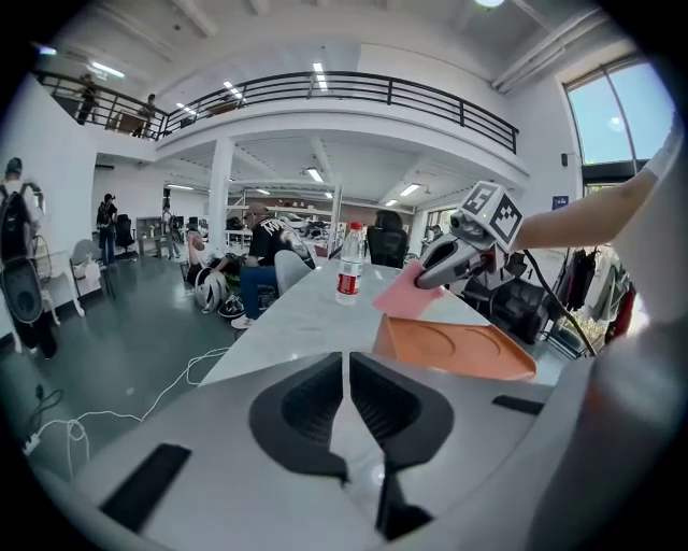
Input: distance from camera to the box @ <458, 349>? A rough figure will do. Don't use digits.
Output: twenty centimetres
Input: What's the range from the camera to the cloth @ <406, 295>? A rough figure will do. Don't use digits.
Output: twenty-six centimetres
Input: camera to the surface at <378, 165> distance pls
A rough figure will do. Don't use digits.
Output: three hundred twenty-one centimetres
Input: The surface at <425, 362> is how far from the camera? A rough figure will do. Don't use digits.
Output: eighteen centimetres
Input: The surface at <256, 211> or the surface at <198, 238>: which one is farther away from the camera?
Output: the surface at <198, 238>
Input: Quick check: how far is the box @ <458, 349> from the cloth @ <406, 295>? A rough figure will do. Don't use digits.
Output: twelve centimetres
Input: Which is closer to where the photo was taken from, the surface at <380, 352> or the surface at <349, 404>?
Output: the surface at <349, 404>
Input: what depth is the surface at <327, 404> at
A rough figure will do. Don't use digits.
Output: eight centimetres
